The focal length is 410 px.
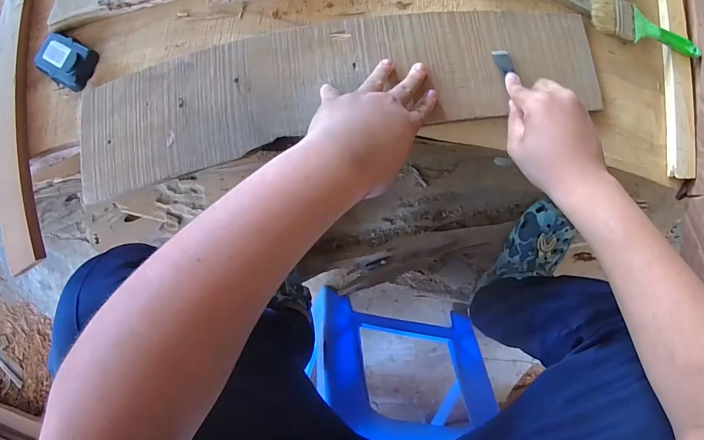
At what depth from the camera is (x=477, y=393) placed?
634mm

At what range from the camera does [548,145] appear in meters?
0.306

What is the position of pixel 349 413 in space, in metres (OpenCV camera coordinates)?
(-0.016, 0.269, 0.529)

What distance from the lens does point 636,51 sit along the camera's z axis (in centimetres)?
42.2

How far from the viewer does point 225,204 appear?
8.82 inches

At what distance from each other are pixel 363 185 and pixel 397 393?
2.692 ft

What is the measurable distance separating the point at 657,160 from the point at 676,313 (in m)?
0.296

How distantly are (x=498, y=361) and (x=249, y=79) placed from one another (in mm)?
873

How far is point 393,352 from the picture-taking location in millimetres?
919

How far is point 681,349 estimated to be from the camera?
0.702ft

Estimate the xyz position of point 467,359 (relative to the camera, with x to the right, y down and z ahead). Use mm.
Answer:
(215, 270, 729)

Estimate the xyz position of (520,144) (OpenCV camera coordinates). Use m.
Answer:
(0.146, -0.069, 0.334)

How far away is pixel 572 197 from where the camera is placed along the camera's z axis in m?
0.298

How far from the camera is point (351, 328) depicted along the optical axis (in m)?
0.741

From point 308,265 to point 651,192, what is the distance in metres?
0.712

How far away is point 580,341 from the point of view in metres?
0.385
